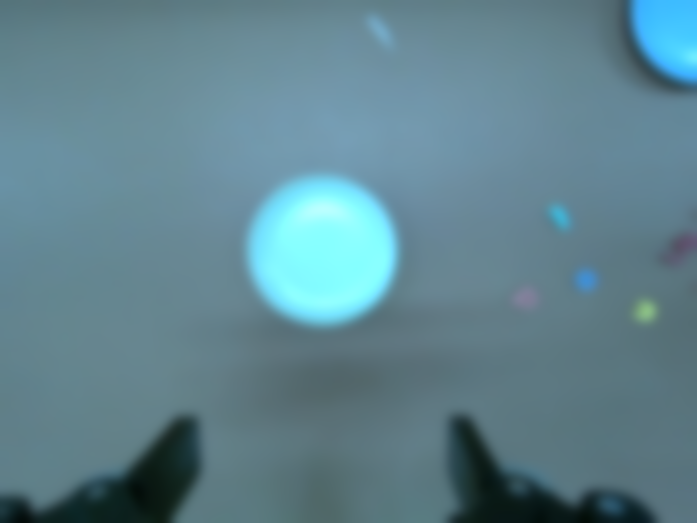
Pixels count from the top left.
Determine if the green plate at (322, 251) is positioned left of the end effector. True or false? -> True
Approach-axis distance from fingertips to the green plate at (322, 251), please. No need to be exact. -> 42 centimeters
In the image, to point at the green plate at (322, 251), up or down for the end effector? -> Up
